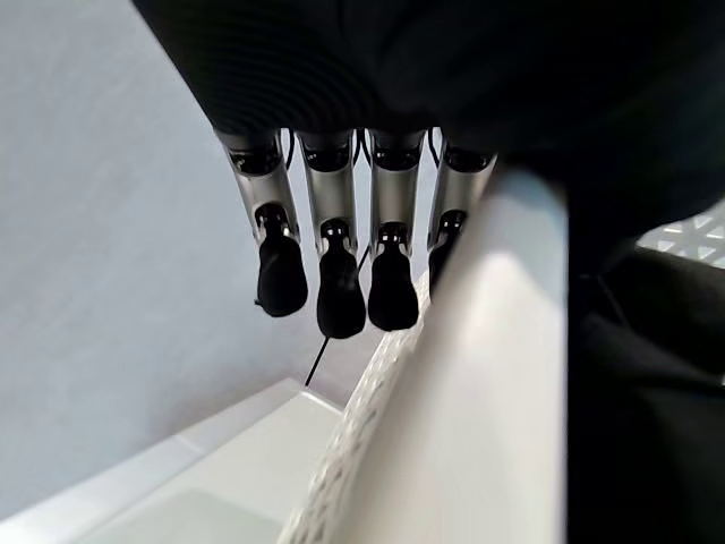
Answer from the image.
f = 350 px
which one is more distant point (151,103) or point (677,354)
point (151,103)

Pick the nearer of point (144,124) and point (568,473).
point (568,473)

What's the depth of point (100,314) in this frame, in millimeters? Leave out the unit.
590

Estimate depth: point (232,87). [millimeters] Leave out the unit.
68

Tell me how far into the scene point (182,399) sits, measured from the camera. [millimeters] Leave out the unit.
568

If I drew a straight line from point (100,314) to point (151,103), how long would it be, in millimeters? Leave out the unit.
352

